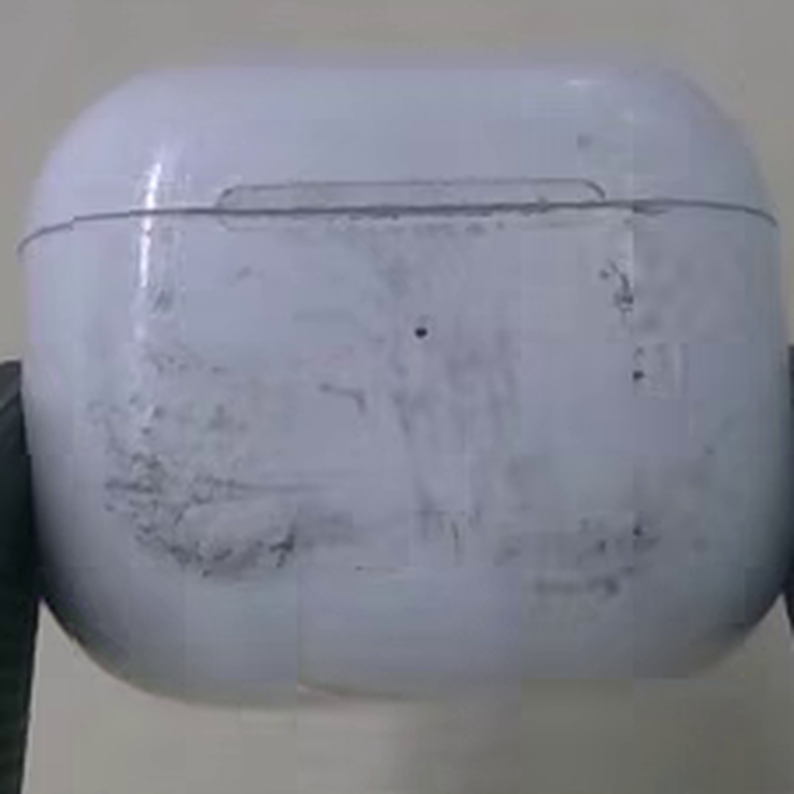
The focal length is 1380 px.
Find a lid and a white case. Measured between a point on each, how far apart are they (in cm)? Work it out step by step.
Lid: at (386, 138), depth ≈ 8.7 cm
White case: at (410, 407), depth ≈ 8.3 cm
Difference in the image plane ≈ 1.7 cm
Depth difference = 8.7 - 8.3 = 0.4 cm
Distance = √(difference in the image plane² + depth difference²) = √(1.7² + 0.4²) = 1.7 cm
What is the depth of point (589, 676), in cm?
8.4
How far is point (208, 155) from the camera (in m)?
0.087
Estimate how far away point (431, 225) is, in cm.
8.5
